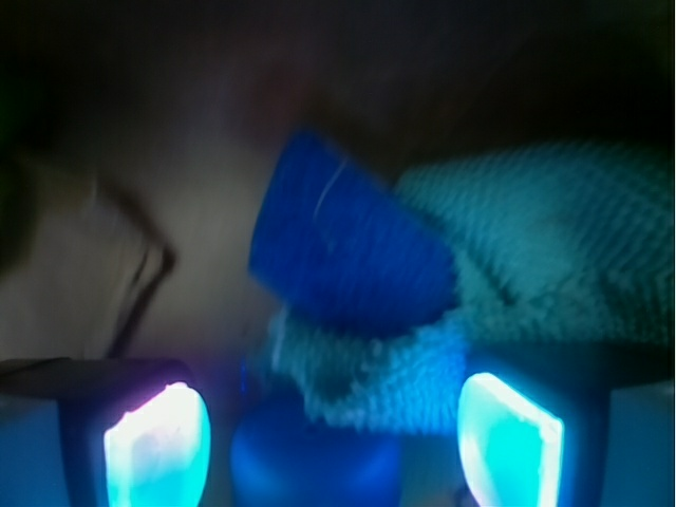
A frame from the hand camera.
Measured from the camera, the surface at column 209, row 179 is 106mm away.
Measured from the camera, the surface at column 179, row 43 is 104mm away.
The surface at column 139, row 43 sits 104mm from the camera.
The surface at column 183, row 75 has a depth from the camera of 105mm.
The vector from the surface at column 209, row 179 to the surface at column 179, row 43 has a length of 44mm.
